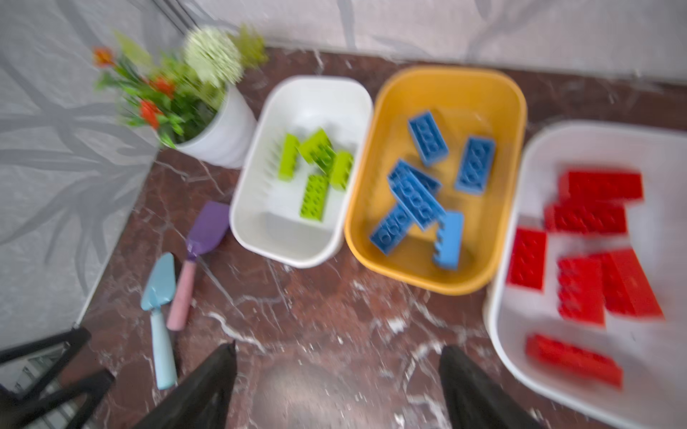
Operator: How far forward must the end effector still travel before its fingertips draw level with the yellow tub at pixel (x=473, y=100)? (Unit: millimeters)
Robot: Estimated 278 millimeters.
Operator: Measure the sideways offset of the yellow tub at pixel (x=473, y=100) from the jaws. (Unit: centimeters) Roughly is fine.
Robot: 18 centimeters right to line up with the yellow tub at pixel (x=473, y=100).
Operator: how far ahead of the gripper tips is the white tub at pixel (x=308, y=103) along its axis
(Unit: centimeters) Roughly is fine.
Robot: Around 36 centimeters forward.
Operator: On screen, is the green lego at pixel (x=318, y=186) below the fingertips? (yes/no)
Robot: No.
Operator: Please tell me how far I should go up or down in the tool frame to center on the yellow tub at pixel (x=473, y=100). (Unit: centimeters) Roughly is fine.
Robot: The gripper's vertical error to the yellow tub at pixel (x=473, y=100), expressed in its own frame, is 7 centimeters up.
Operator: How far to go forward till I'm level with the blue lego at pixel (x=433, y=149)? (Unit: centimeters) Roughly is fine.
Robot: 26 centimeters.
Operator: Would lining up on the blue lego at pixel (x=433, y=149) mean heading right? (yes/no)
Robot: yes
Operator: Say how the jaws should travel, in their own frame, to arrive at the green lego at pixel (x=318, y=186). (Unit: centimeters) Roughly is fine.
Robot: In the gripper's own frame, the offset from the fingertips to the green lego at pixel (x=318, y=186) is 2 centimeters left, 4 centimeters down and 27 centimeters forward.
